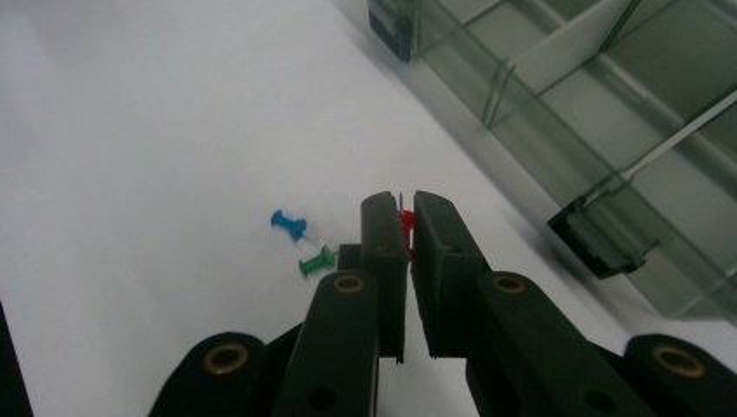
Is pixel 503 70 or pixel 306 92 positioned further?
pixel 306 92

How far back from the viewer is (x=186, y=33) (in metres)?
0.194

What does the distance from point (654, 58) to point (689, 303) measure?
0.328 feet

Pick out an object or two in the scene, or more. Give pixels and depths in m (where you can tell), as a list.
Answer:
- green pushpin (313, 261): 0.147 m
- blue pushpin (287, 225): 0.152 m
- red pushpin (405, 216)

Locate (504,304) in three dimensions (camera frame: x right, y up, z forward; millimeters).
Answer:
(23, -17, 64)

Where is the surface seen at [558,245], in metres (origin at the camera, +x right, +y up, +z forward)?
(0.072, -0.014, 0.142)

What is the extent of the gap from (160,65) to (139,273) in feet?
0.345

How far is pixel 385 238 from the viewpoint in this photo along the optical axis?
0.256 feet

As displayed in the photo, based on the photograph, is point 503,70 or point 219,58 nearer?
point 503,70

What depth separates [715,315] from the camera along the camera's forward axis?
0.345ft

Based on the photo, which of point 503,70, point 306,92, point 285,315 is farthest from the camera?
point 306,92

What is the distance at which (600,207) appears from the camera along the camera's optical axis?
11.3cm

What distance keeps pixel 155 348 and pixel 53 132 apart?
0.122 meters

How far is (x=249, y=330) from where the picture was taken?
5.69 inches

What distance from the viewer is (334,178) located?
160mm

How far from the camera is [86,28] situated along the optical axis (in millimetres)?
202

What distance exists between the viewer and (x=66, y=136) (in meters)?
0.182

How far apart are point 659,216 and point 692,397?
0.223 feet
